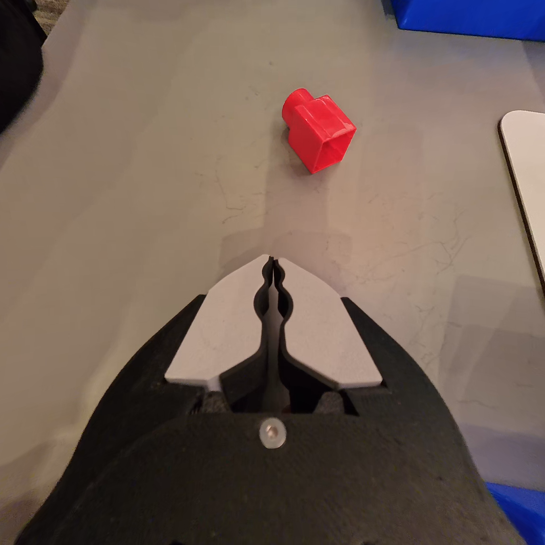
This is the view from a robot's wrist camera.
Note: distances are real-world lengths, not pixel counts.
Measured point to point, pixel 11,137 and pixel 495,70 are 46.7 centimeters apart.
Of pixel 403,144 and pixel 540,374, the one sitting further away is pixel 403,144.
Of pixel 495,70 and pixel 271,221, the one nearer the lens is pixel 271,221.
